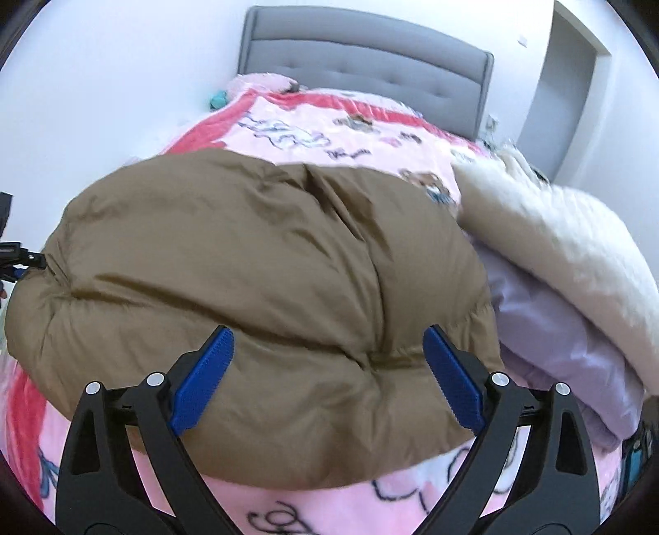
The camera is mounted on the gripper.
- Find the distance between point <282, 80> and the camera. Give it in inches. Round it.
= 42
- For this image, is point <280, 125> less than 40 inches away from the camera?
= Yes
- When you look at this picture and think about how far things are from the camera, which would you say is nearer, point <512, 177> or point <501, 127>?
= point <512, 177>
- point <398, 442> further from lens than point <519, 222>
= No
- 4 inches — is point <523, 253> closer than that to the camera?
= No
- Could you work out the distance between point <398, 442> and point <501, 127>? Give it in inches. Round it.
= 78
